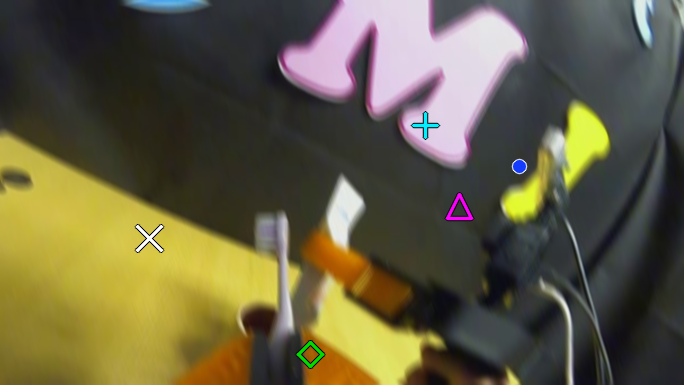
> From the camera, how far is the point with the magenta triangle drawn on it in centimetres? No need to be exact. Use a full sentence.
The camera sees the point with the magenta triangle drawn on it at a depth of 63 cm.
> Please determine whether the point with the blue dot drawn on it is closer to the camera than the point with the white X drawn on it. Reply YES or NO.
NO
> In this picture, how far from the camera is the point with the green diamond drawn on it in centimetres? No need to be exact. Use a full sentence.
The point with the green diamond drawn on it lies at roughly 12 cm from the camera.
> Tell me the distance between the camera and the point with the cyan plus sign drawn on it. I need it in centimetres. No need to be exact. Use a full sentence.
Relative to the camera, the point with the cyan plus sign drawn on it sits at a depth of 56 cm.
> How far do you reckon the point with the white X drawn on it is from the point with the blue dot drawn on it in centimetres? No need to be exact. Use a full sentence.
A string stretched from the point with the white X drawn on it to the point with the blue dot drawn on it would measure 63 cm.
